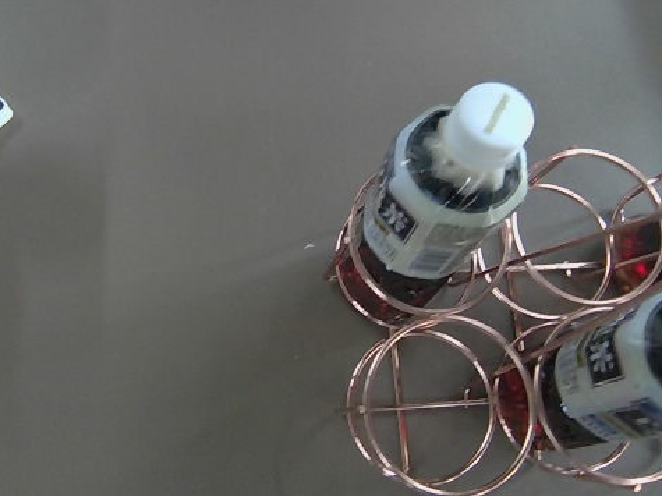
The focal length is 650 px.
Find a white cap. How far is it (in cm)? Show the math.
Location: (487, 127)
Endpoints: (461, 163), (516, 89)
Apparent span = sqrt((516 - 461)^2 + (163 - 89)^2) = 92 px
True span: about 3.4 cm
Distance = focal length * true span / apparent span = 650 * 3.4 / 92 = 24.0 cm
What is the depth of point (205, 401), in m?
0.424
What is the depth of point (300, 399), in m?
0.428
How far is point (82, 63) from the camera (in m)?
0.485
